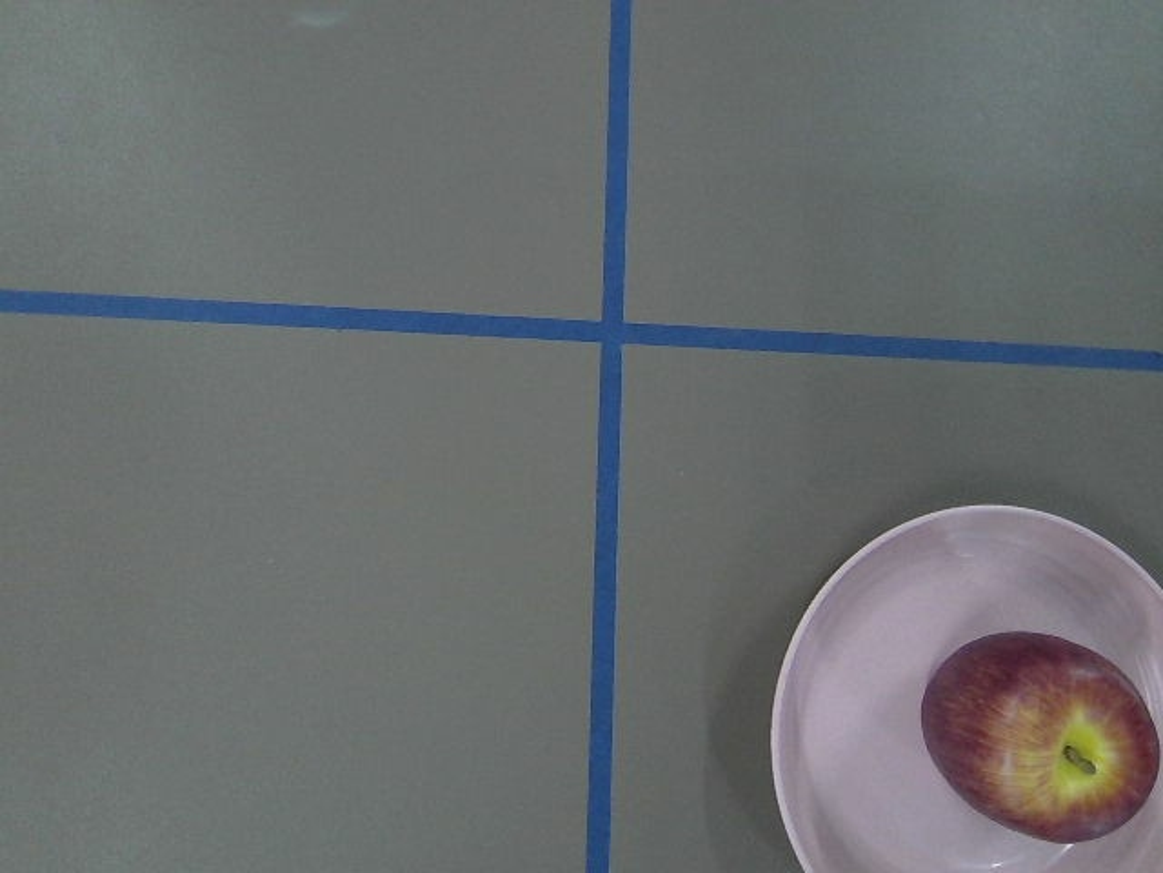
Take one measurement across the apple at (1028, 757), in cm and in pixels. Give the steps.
Actual size: about 7.3 cm
Opposite edges: (997, 820), (1084, 648)
Size in pixels = sqrt((1084 - 997)^2 + (820 - 648)^2) = 193 px
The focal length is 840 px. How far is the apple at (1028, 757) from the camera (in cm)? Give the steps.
Depth = focal length * actual size / size in pixels = 840 * 7.3 / 193 = 31.8 cm
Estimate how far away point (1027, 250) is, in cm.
41.0
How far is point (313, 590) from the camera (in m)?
0.366
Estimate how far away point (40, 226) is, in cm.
37.2
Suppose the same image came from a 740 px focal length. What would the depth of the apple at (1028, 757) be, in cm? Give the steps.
Depth = focal length * actual size / size in pixels = 740 * 7.3 / 193 = 28.0 cm
